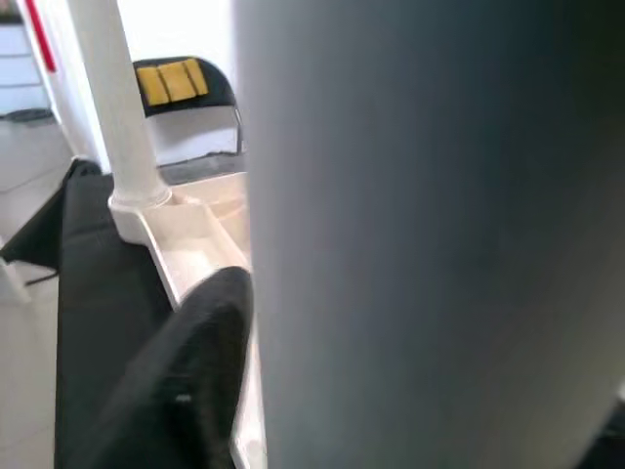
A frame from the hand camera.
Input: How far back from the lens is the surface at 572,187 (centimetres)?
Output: approximately 3.7 centimetres
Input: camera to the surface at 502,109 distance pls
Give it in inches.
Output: approximately 1.4 inches
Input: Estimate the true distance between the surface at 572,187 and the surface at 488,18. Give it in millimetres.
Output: approximately 18 millimetres
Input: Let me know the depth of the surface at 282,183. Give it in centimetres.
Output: approximately 5.1 centimetres
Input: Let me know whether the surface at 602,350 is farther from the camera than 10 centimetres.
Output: no
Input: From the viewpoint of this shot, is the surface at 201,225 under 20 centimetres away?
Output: no
